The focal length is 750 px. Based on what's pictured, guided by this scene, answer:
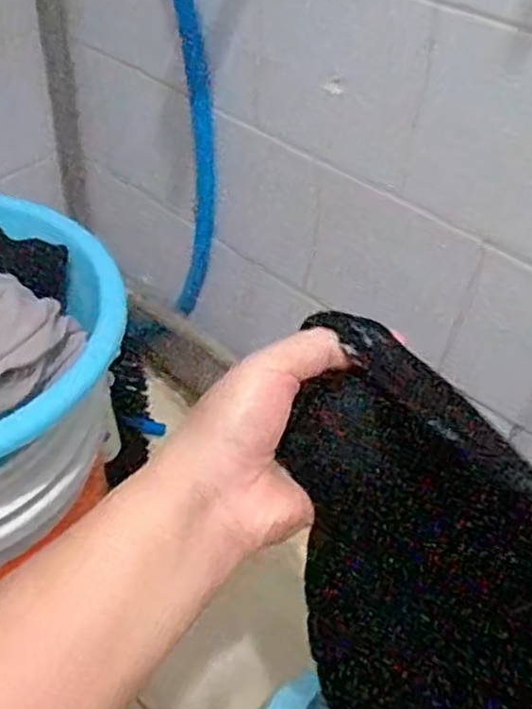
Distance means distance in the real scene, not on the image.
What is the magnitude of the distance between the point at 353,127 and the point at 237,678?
55.9cm

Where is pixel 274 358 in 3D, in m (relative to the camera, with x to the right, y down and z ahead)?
(0.002, 0.001, 0.321)

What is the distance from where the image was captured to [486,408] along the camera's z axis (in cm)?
64.9

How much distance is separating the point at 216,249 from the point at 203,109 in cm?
15.7

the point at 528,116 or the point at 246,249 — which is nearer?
the point at 528,116

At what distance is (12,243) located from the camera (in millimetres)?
642

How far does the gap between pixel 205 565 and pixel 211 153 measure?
0.489 meters

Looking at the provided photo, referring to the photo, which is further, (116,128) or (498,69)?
(116,128)

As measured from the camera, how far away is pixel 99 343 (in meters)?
0.528

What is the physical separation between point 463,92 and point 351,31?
0.319ft

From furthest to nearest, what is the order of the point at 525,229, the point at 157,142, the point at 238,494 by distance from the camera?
the point at 157,142 > the point at 525,229 > the point at 238,494

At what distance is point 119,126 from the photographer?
2.674 ft

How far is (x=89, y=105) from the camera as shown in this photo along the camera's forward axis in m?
0.806

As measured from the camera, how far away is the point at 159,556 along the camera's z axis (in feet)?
0.981

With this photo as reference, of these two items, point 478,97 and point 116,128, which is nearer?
point 478,97

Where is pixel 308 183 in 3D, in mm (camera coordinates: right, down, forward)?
(36, -153, 670)

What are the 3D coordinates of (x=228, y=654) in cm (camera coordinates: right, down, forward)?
(-4.2, 31.1, 79.8)

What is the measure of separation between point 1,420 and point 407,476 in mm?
251

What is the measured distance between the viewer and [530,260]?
0.556m

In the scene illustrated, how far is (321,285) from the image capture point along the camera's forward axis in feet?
2.322

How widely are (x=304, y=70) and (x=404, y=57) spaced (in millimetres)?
96

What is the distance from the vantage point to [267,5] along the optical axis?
584mm

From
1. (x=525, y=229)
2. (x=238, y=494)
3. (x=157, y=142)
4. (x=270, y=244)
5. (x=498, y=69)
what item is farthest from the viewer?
(x=157, y=142)
